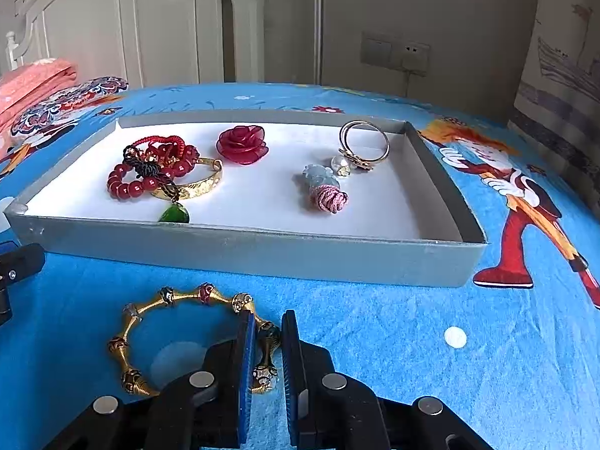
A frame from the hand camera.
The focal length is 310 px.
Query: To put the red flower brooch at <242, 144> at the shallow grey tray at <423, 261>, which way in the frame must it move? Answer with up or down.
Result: down
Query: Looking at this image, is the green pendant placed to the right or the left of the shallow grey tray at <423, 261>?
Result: left
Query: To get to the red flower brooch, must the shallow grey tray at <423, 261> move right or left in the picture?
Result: left
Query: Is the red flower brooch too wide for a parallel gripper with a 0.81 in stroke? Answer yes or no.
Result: yes
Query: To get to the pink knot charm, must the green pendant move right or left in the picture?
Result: right
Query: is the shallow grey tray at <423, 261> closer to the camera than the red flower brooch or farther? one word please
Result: closer
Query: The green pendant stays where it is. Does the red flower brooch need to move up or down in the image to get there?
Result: down
